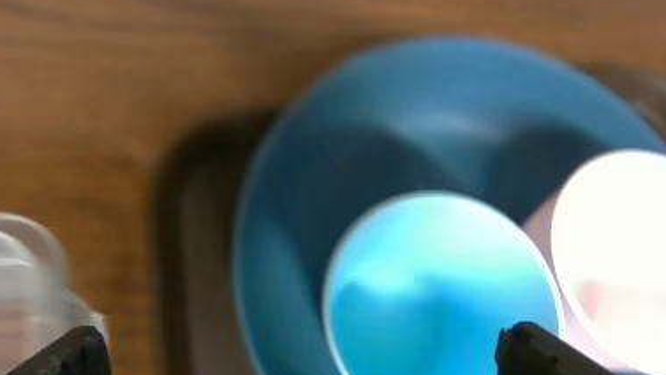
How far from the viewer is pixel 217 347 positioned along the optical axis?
257 millimetres

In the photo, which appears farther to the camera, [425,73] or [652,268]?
[425,73]

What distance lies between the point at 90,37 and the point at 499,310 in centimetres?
24.6

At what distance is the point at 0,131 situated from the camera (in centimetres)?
27.7

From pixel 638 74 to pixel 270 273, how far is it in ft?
0.81

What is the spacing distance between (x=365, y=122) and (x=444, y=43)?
52mm

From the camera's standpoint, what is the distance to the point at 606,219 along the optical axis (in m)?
0.22

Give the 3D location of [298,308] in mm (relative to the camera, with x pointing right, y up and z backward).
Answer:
(-16, -53, -255)

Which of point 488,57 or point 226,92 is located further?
point 226,92

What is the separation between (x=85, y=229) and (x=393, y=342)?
15.2 cm

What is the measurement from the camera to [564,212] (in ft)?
0.68

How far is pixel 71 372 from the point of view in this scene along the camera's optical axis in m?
0.08

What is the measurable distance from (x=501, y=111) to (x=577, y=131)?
0.117 ft

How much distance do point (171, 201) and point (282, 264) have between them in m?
0.07

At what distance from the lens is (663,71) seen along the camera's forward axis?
34.2 cm

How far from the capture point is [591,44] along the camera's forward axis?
1.123 ft

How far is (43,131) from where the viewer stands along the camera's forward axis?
11.00 inches

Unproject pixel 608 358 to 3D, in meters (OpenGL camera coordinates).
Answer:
(0.088, -0.055, -0.191)

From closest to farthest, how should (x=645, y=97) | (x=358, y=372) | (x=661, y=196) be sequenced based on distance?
(x=661, y=196)
(x=358, y=372)
(x=645, y=97)

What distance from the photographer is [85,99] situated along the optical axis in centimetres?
28.8

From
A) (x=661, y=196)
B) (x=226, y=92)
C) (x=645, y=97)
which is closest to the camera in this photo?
(x=661, y=196)

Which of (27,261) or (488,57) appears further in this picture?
(488,57)

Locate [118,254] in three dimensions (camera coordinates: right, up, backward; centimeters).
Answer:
(-10.0, -3.1, -26.4)
